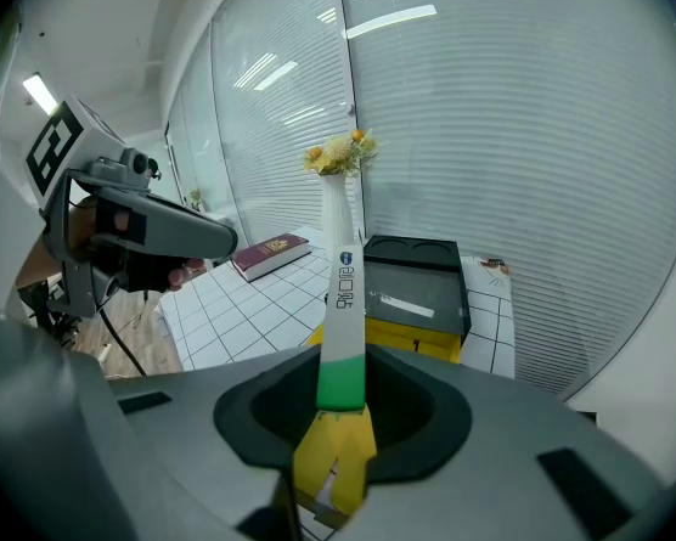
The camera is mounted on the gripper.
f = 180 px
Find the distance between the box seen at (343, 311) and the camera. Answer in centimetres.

around 11.1 centimetres

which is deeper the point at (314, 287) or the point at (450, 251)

the point at (314, 287)

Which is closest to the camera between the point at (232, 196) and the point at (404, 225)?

the point at (404, 225)

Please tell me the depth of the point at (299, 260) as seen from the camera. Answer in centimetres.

around 56.2 centimetres

